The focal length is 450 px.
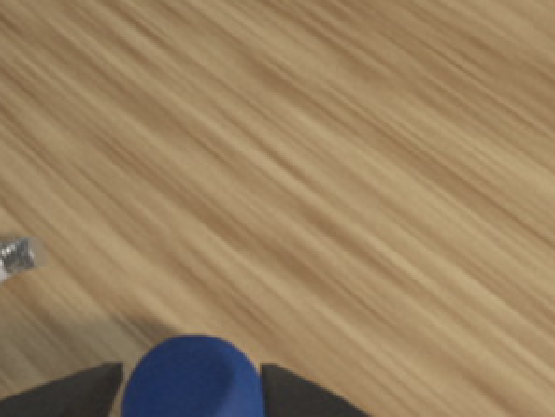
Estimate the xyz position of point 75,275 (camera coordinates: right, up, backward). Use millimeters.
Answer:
(-75, -25, -160)

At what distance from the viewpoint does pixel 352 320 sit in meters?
0.157

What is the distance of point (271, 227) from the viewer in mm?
166

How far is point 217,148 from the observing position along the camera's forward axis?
17.4 cm

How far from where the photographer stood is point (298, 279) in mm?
161

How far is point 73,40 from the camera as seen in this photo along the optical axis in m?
0.186

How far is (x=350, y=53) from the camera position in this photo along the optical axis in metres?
0.185

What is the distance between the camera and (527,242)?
165 mm

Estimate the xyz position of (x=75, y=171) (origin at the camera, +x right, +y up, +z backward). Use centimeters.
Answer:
(-7.9, 1.4, -17.1)

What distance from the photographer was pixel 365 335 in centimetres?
15.6

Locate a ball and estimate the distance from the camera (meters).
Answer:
(195, 386), 0.112 meters
